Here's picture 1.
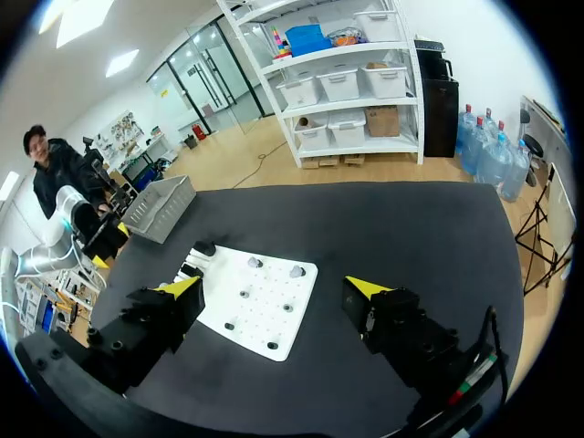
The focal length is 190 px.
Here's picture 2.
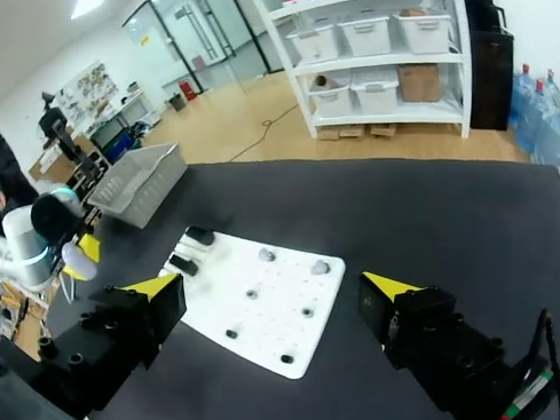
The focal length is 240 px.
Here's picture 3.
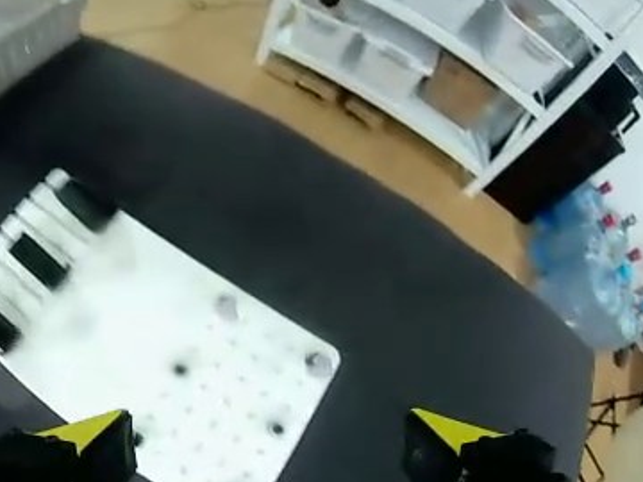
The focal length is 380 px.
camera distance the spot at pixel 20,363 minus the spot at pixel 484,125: -1518 mm
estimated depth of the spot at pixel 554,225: 1565 mm
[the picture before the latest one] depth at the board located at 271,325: 270 mm
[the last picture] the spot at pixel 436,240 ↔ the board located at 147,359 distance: 304 mm
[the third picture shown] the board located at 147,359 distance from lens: 236 mm
